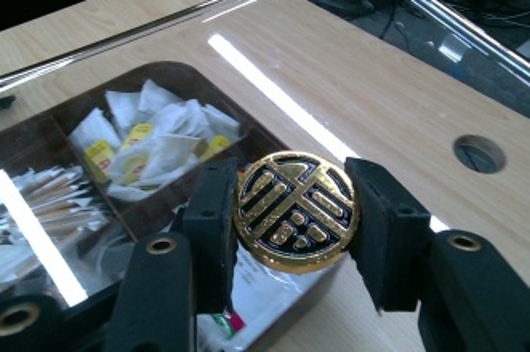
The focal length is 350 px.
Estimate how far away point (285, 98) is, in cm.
39.3
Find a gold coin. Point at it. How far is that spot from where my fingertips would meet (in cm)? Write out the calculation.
Where the fingertips would meet: pixel (287, 180), depth ≈ 11.2 cm
Gold coin: pixel (297, 213), depth ≈ 8.8 cm
Forward = object depth − fingertip depth = 8.8 − 11.2 = -2.4 cm
Right of the fingertips ≈ 0.0 cm
Down from the fingertips ≈ 0.7 cm
Straight-line distance = √(forward² + right² + down²) = √((-2.4)² + 0.0² + 0.7²) = 2.5 cm
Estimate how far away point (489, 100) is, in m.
0.389
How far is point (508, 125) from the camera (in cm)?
36.6
